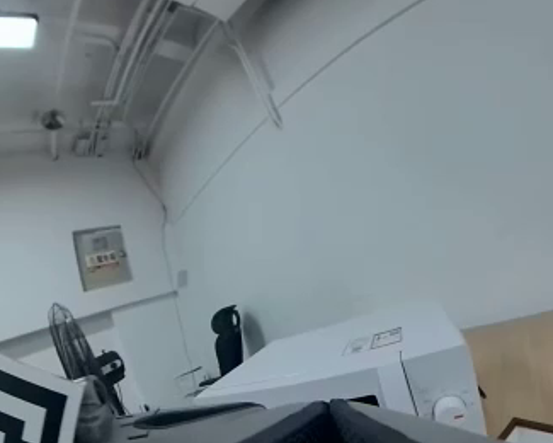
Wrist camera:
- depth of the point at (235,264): 2.01 m
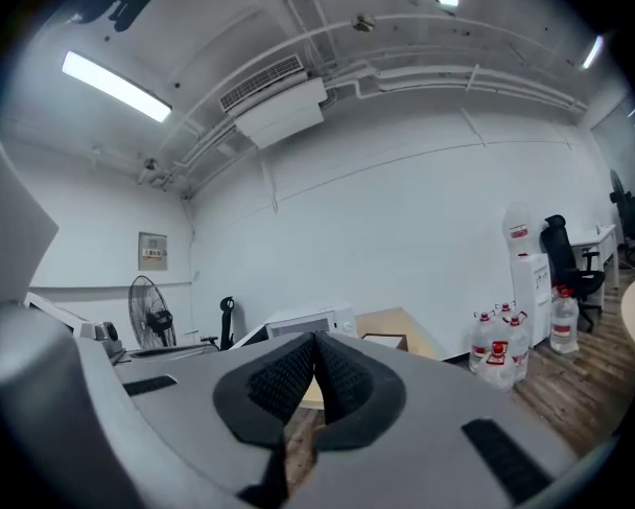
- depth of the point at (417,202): 1.41 m
